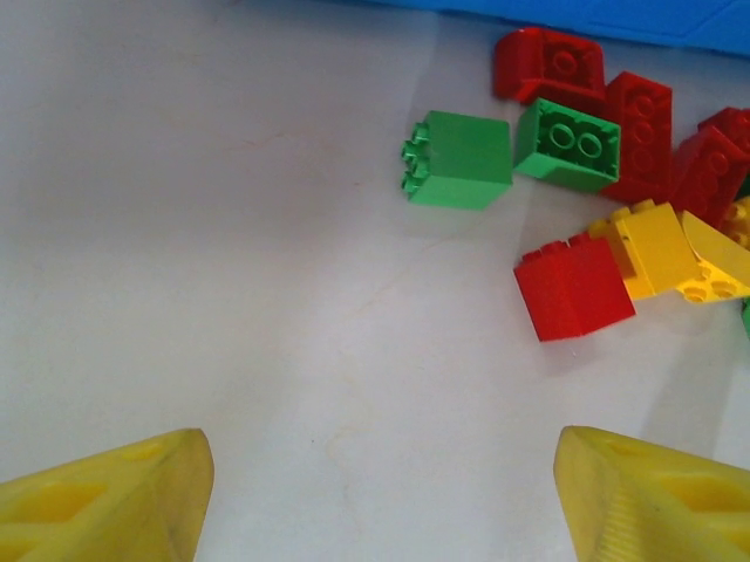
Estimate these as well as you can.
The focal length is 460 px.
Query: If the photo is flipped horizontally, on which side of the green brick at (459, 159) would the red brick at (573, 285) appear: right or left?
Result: left
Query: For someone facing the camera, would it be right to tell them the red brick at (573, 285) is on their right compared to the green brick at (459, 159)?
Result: no
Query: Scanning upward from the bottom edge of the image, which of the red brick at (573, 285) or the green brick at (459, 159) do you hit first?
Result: the red brick
